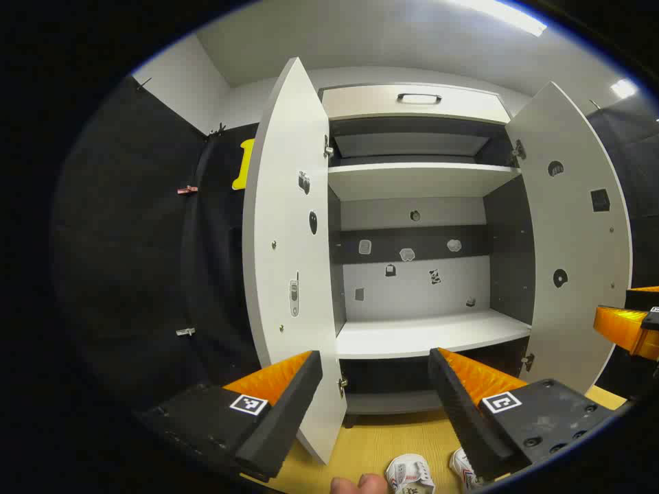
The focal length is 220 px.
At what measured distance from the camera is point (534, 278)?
1.111ft

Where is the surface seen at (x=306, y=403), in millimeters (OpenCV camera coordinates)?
(-21, 111, 105)

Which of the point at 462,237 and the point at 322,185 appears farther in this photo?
the point at 462,237

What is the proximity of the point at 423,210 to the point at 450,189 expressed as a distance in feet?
0.407

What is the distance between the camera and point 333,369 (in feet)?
1.234

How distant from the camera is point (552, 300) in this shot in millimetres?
250

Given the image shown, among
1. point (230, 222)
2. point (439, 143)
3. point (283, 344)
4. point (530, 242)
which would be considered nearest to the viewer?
point (283, 344)

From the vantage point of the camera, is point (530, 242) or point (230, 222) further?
point (230, 222)

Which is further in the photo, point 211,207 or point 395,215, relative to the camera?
point 211,207

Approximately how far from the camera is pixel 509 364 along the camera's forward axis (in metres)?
0.367

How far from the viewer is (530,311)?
13.37 inches

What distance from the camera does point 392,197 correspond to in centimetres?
65.9

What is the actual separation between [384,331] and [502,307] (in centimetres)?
38.1

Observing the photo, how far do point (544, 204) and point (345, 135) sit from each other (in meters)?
0.534

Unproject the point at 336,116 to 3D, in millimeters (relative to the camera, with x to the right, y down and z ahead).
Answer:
(0, -367, 458)

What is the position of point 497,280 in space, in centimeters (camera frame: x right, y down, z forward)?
(51.5, 12.1, 53.0)

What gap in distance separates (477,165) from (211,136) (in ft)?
4.290

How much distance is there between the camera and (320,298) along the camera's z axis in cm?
36.6

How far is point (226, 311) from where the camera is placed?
84.3cm

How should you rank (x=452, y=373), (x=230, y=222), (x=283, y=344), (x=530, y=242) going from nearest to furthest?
(x=452, y=373)
(x=283, y=344)
(x=530, y=242)
(x=230, y=222)

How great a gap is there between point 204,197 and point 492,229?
1201 millimetres

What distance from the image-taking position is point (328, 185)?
21.01 inches

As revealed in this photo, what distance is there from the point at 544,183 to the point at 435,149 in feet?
1.294
